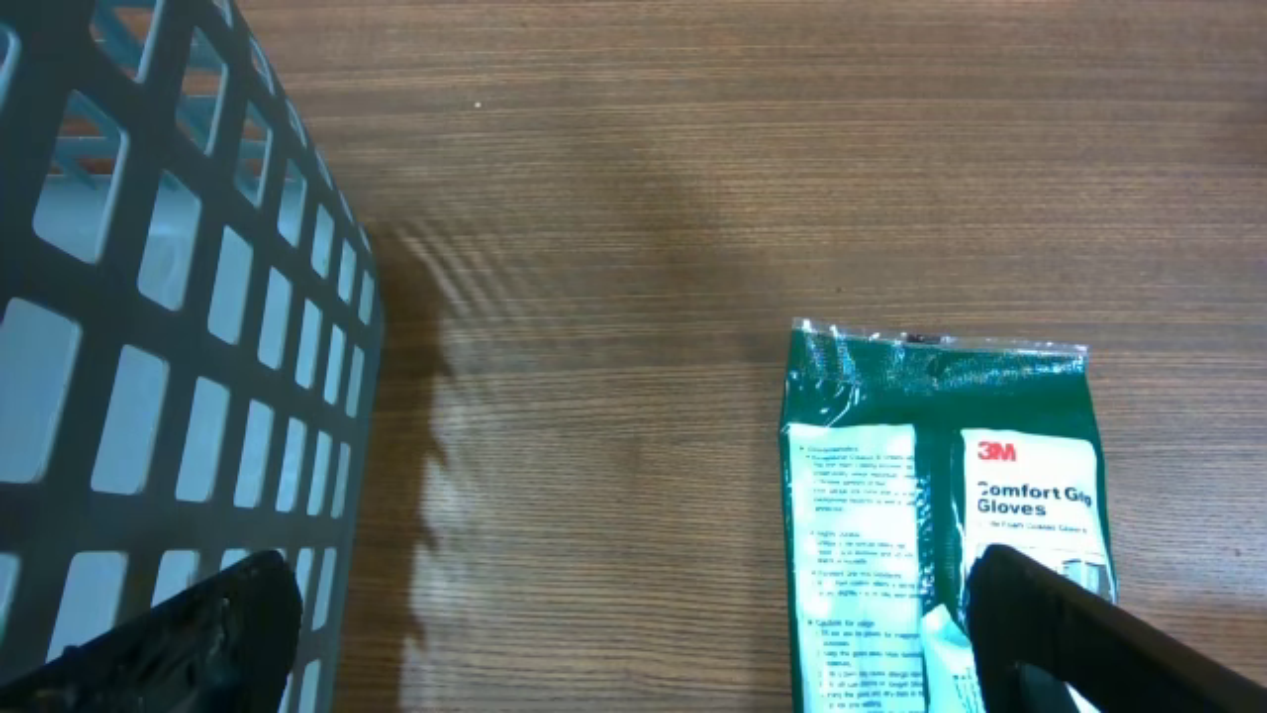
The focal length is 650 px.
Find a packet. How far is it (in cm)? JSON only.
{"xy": [939, 436], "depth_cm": 27.0}
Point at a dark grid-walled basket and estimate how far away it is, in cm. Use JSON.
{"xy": [191, 317], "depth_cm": 13.8}
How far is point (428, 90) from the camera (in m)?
0.340
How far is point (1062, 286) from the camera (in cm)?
30.3
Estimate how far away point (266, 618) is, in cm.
8.1
